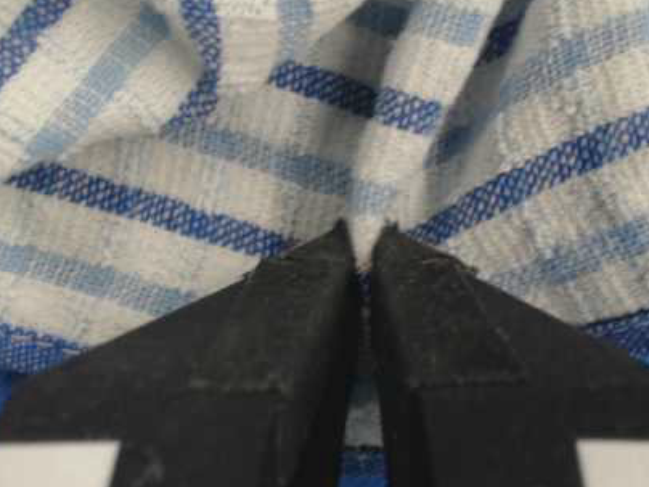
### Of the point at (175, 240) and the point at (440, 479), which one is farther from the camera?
The point at (175, 240).

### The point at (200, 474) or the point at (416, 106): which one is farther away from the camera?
The point at (416, 106).

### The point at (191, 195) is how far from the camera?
About 0.157 meters.

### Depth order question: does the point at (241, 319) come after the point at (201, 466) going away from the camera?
Yes.

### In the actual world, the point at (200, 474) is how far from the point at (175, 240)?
About 0.084 meters.

